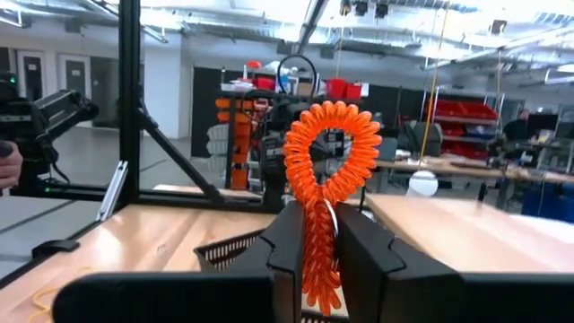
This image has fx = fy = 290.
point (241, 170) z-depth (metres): 2.72
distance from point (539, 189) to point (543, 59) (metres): 3.07
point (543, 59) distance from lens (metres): 4.36
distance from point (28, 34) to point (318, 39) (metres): 4.21
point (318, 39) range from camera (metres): 4.44
